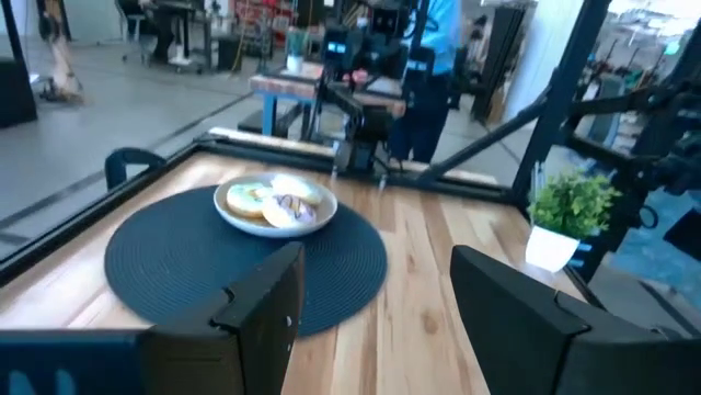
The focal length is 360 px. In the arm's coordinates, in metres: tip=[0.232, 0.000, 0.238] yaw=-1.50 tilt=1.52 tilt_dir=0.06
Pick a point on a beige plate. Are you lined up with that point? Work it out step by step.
Beige plate: pixel (256, 226)
Where the gripper would land if lowered straight down: below the picture
Gap right in the picture ≈ -0.122 m
Gap up in the picture ≈ 0.361 m
Picture right, in the arm's axes = (cos(yaw), sin(yaw)) = (cos(-1.50), sin(-1.50)) = (0.071, -0.997)
Picture up, in the arm's axes = (-sin(yaw), cos(yaw)) = (0.997, 0.071)
Move = gap right × picture right + gap up × picture up = -0.122 × (0.071, -0.997) + 0.361 × (0.997, 0.071) = (0.351, 0.147) m
New position = tip + move = (0.232, 0.000) + (0.351, 0.147) = (0.583, 0.147) m
Distance to move = √(0.351² + 0.147²) = 0.381 m
Lined up (within 0.02 m)? 0.381 ≥ 0.02, so no
